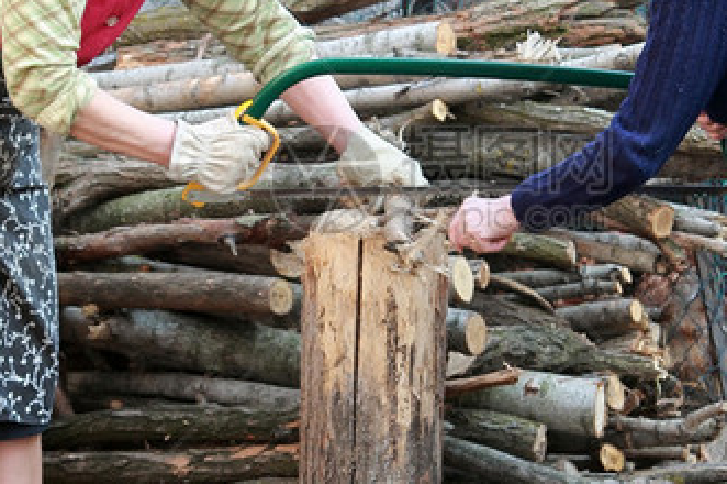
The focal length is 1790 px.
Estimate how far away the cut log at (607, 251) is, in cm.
467.2
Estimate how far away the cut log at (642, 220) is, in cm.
432.4
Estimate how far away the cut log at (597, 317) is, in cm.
488.3
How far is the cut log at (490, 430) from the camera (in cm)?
431.2
